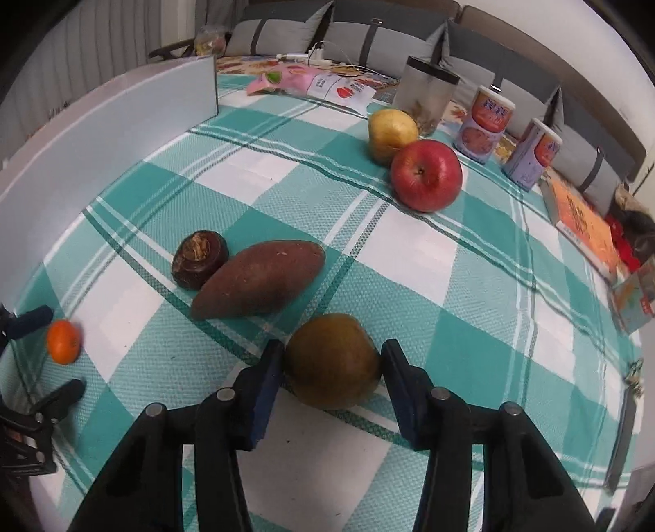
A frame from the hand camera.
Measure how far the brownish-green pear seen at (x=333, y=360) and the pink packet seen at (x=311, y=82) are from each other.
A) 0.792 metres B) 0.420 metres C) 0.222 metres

B) 0.420 metres

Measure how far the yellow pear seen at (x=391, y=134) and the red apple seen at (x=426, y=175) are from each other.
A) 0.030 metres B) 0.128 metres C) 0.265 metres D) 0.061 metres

D) 0.061 metres

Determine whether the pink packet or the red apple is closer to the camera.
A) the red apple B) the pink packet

A) the red apple

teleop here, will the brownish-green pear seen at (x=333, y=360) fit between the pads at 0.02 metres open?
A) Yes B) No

B) No

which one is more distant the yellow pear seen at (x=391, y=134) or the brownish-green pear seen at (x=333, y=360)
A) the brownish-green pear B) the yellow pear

B) the yellow pear

